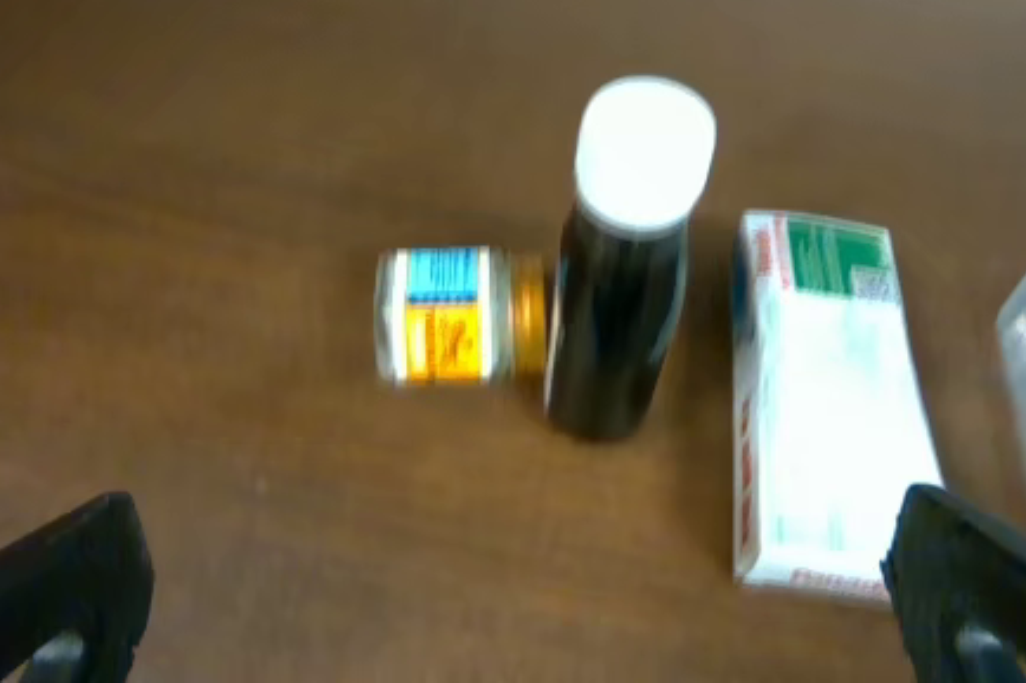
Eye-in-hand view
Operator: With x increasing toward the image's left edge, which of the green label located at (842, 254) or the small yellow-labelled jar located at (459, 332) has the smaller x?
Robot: the green label
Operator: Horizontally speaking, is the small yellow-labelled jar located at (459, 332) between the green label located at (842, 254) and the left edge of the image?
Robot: yes
